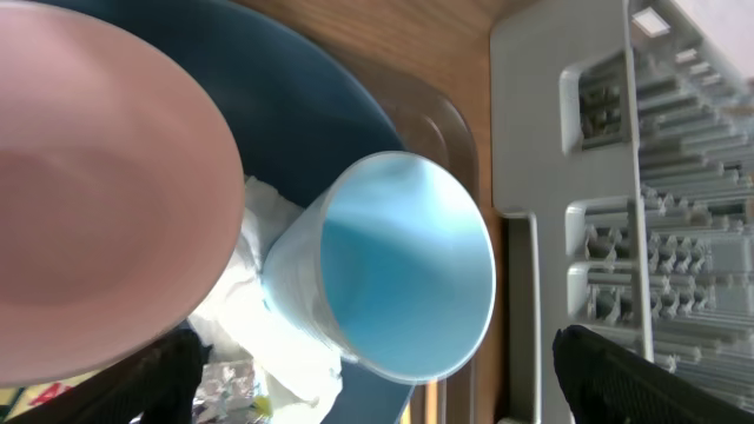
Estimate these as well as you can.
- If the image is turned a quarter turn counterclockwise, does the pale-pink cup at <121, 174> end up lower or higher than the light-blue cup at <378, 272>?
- lower
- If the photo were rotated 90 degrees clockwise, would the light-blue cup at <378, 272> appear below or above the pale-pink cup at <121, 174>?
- below
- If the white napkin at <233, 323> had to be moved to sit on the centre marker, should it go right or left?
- right
